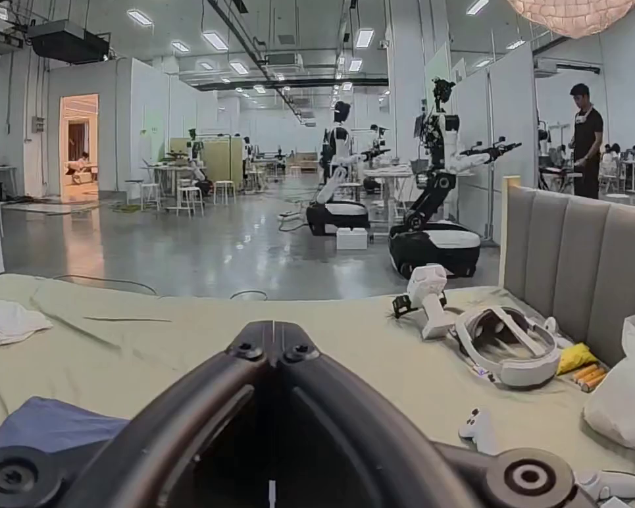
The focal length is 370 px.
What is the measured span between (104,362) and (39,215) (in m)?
5.745

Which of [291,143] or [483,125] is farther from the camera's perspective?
[291,143]

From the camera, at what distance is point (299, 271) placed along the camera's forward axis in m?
3.132

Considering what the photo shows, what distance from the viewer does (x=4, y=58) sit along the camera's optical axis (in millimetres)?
5093

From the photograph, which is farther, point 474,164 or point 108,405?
point 474,164

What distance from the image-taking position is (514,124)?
2.707m

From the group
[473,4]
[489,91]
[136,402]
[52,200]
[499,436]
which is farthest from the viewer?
[473,4]

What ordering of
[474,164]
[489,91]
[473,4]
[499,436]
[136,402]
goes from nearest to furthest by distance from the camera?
[499,436] < [136,402] < [474,164] < [489,91] < [473,4]

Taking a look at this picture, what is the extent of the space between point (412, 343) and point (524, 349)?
0.290 m

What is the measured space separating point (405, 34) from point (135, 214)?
5426 millimetres

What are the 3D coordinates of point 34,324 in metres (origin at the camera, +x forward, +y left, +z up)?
(0.845, 0.768, -0.246)

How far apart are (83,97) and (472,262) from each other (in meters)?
7.517

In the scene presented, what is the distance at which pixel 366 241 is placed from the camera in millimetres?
3734

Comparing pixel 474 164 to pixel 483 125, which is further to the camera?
pixel 483 125

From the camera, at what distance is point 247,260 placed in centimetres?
341.8

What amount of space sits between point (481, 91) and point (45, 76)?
8093 millimetres

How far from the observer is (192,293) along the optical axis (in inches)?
100.70

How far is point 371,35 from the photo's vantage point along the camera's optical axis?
643.1 centimetres

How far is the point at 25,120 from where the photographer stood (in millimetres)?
5548

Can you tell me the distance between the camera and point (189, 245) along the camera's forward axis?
387.3 centimetres

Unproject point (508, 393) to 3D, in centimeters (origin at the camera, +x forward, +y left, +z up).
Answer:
(69.7, -39.3, -30.5)

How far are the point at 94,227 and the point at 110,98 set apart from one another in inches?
133.39

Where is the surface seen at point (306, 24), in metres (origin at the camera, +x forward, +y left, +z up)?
(7.328, 0.150, 5.134)
